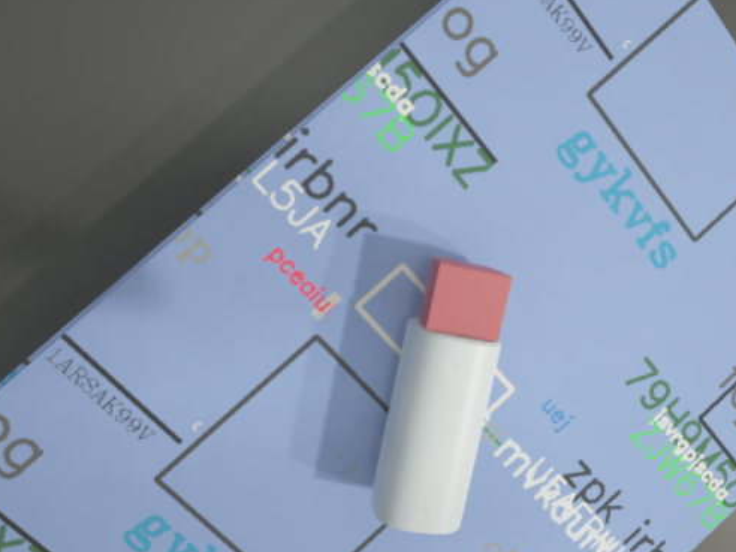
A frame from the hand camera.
> Please tell me the depth of the plug at (440, 398) as seen from the camera. Tell me briefly.
Approximately 0.152 meters.
> what is distance of the book at (299, 307) to the camera
Tell me briefly.
Approximately 0.166 meters.
> What's the camera's distance to the point at (439, 198)? Tell me briefly.
About 0.166 meters from the camera.
